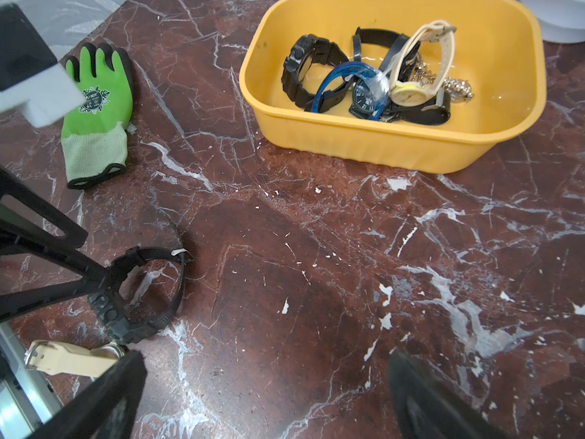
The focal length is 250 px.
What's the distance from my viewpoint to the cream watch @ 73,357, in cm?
approximately 18.2 cm
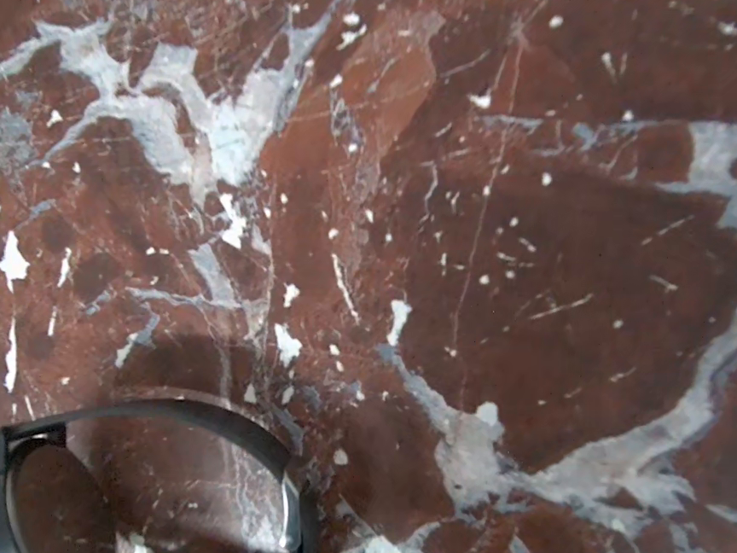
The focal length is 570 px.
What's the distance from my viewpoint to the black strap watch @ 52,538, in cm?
approximately 12.2 cm
